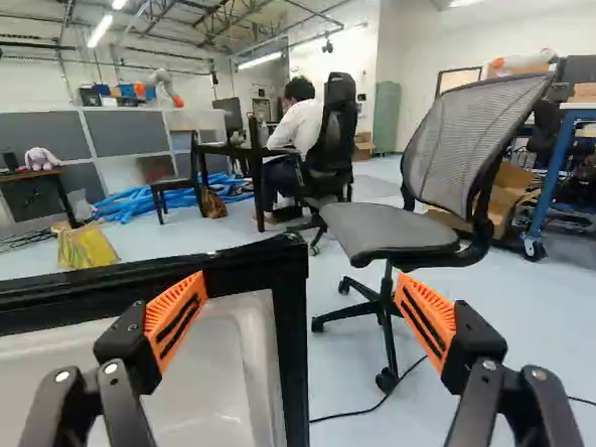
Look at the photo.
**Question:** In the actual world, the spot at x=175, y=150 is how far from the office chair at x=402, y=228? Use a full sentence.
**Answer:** Measured in 3D, the distance from the spot at x=175, y=150 to the office chair at x=402, y=228 is 11.5 ft.

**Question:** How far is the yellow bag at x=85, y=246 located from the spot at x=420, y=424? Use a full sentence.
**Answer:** distance from the yellow bag at x=85, y=246 to the spot at x=420, y=424 is roughly 7.1 ft

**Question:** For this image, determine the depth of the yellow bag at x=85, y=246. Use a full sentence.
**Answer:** In this image, the depth of the yellow bag at x=85, y=246 is roughly 5.6 ft.

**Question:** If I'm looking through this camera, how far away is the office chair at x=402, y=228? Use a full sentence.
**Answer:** The office chair at x=402, y=228 is at a depth of 2.9 ft.

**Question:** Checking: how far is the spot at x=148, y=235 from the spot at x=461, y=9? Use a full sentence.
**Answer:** From the spot at x=148, y=235 to the spot at x=461, y=9 it is 23.7 ft.

